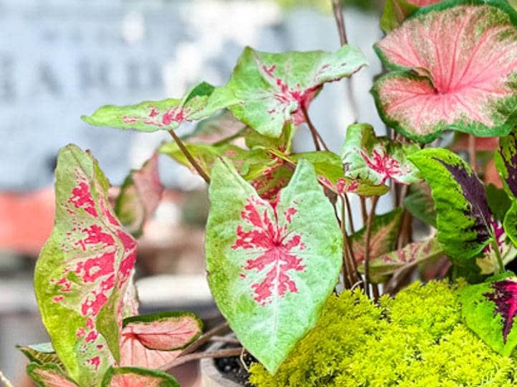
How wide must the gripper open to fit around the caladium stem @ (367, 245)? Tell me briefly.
To grasp the caladium stem @ (367, 245), the gripper must open about 0.4 centimetres.
